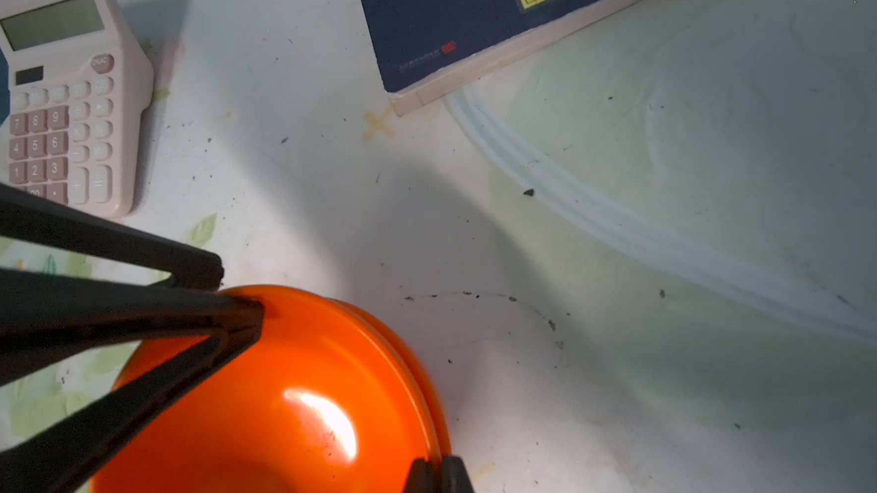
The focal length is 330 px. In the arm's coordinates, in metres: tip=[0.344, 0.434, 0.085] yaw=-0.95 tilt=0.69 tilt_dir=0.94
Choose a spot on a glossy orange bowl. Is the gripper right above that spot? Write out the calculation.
Glossy orange bowl: pixel (264, 474)
Spot straight below the gripper: (470, 419)
Error right in the image ≈ -0.077 m
Error up in the image ≈ -0.015 m
Image right, in the arm's axes = (cos(yaw), sin(yaw)) = (cos(-0.95), sin(-0.95)) = (0.582, -0.813)
Image up, in the arm's axes = (-sin(yaw), cos(yaw)) = (0.813, 0.582)
Move = error right × image right + error up × image up = -0.077 × (0.582, -0.813) + (-0.015) × (0.813, 0.582) = (-0.057, 0.054) m
Target = tip + move = (0.344, 0.434) + (-0.057, 0.054) = (0.287, 0.488) m
Length of the move = √((-0.057)² + 0.054²) = 0.079 m
Lined up (within 0.02 m)? 0.079 ≥ 0.02, so no
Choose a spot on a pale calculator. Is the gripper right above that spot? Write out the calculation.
Pale calculator: pixel (79, 65)
Spot straight below the gripper: (470, 419)
Error right in the image ≈ -0.258 m
Error up in the image ≈ 0.205 m
Image right, in the arm's axes = (cos(yaw), sin(yaw)) = (cos(-0.95), sin(-0.95)) = (0.582, -0.813)
Image up, in the arm's axes = (-sin(yaw), cos(yaw)) = (0.813, 0.582)
Move = error right × image right + error up × image up = -0.258 × (0.582, -0.813) + 0.205 × (0.813, 0.582) = (0.017, 0.329) m
Target = tip + move = (0.344, 0.434) + (0.017, 0.329) = (0.361, 0.763) m
Length of the move = √(0.017² + 0.329²) = 0.329 m
Lined up (within 0.02 m)? 0.329 ≥ 0.02, so no
